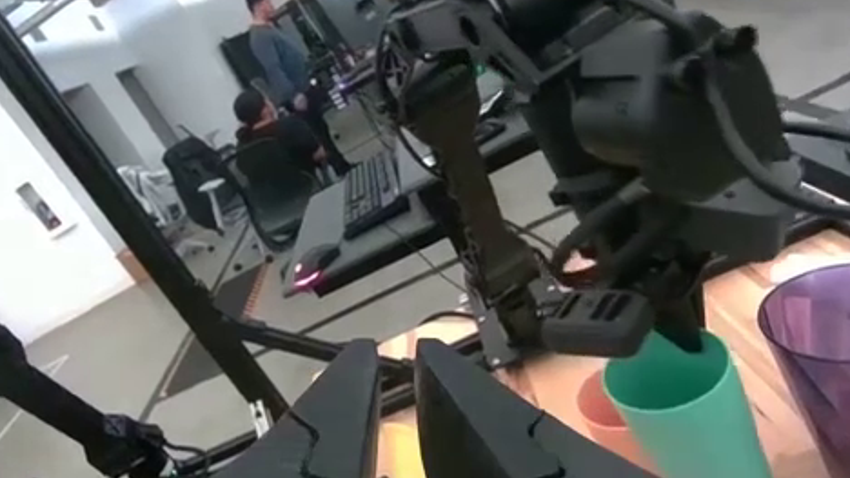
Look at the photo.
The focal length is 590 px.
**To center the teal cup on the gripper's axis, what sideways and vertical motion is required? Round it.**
Right 22 cm, then down 17 cm.

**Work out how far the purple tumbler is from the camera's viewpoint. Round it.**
39 cm.

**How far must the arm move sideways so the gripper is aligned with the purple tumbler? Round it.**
Right 32 cm.

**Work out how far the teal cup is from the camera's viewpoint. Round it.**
41 cm.

